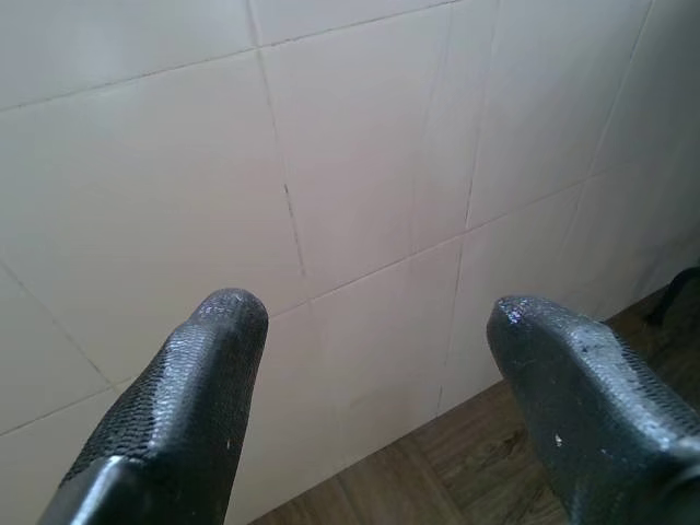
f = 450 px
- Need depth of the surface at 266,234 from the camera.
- Looks like 15.3 in.
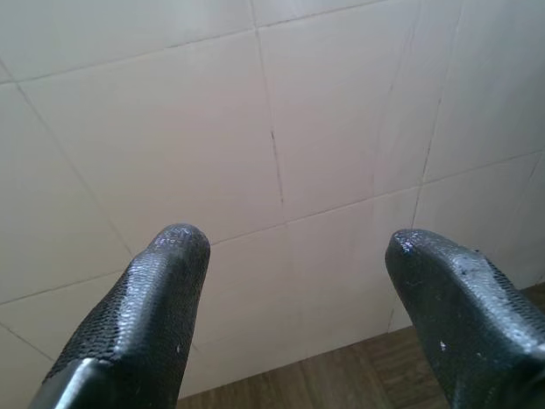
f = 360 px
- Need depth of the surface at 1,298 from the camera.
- Looks like 18.4 in.
